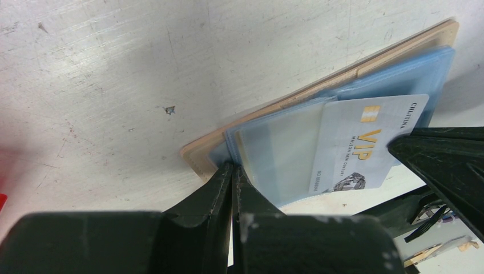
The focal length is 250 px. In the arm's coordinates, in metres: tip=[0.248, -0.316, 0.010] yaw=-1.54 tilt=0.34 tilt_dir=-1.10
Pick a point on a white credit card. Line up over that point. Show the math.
White credit card: at (365, 122)
Spot straight below the gripper: (230, 163)
Gap right in the image: about 0.075 m
Gap up in the image: about 0.027 m
Image right, in the arm's axes = (cos(yaw), sin(yaw)) = (cos(-1.54), sin(-1.54)) = (0.031, -1.000)
Image up, in the arm's axes = (-sin(yaw), cos(yaw)) = (1.000, 0.031)
Move = gap right * image right + gap up * image up = 0.075 * (0.031, -1.000) + 0.027 * (1.000, 0.031) = (0.029, -0.074) m
New position = tip + move = (0.248, -0.316) + (0.029, -0.074) = (0.277, -0.390) m
Length of the move = sqrt(0.029^2 + (-0.074)^2) = 0.079 m
Lined up already (within 0.02 m)? 0.079 >= 0.02, so no
